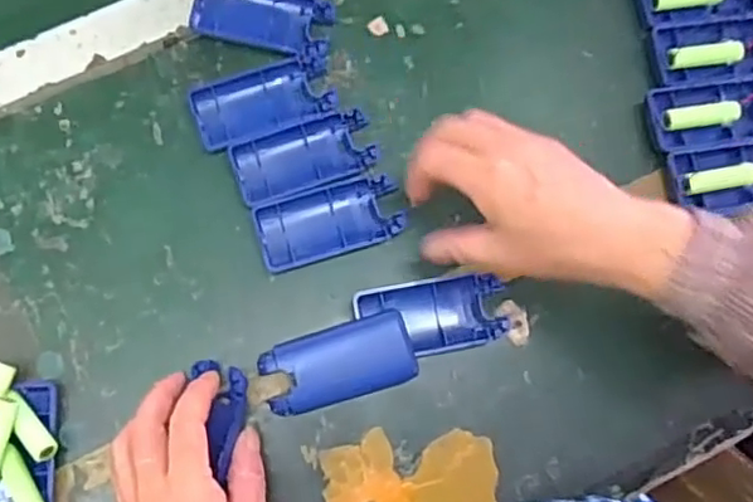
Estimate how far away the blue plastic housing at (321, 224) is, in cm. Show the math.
Edges: (261, 257), (406, 213)
Actual size ≈ 9.9 cm
Size in pixels = √((406 − 261)² + (257 − 213)²) = 152 px
Focal length ≈ 730 px
Distance = focal length × actual size ÷ size in pixels = 730 × 9.9 ÷ 152 = 47.5 cm
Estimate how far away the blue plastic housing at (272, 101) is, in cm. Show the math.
Edges: (200, 138), (334, 96)
Actual size ≈ 9.5 cm
Size in pixels = √((334 − 200)² + (138 − 96)²) = 140 px
Distance = focal length × actual size ÷ size in pixels = 730 × 9.5 ÷ 140 = 49.5 cm
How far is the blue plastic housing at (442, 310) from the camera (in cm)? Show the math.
Edges: (352, 313), (502, 288)
Actual size ≈ 9.7 cm
Size in pixels = √((502 − 352)² + (313 − 288)²) = 152 px
Distance = focal length × actual size ÷ size in pixels = 730 × 9.7 ÷ 152 = 46.6 cm
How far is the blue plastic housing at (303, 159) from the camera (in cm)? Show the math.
Edges: (241, 193), (375, 146)
Actual size ≈ 9.5 cm
Size in pixels = √((375 − 241)² + (193 − 146)²) = 142 px
Distance = focal length × actual size ÷ size in pixels = 730 × 9.5 ÷ 142 = 48.8 cm
